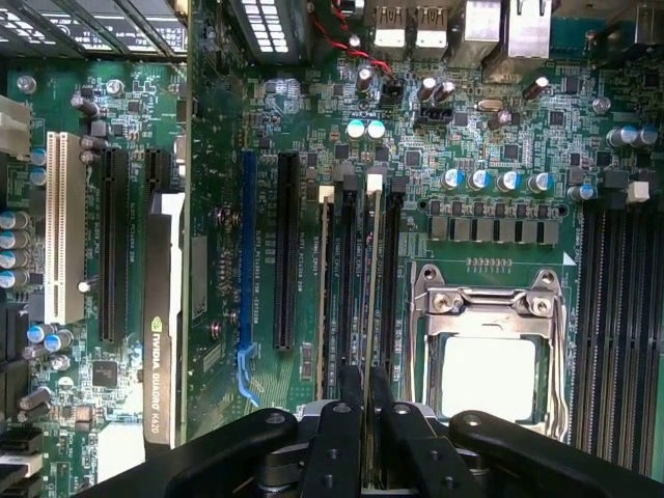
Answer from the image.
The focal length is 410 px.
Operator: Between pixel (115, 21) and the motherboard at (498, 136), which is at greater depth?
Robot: The motherboard at (498, 136).
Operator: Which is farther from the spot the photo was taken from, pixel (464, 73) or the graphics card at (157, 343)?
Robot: Pixel (464, 73).
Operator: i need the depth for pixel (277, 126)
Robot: 19.1 cm.
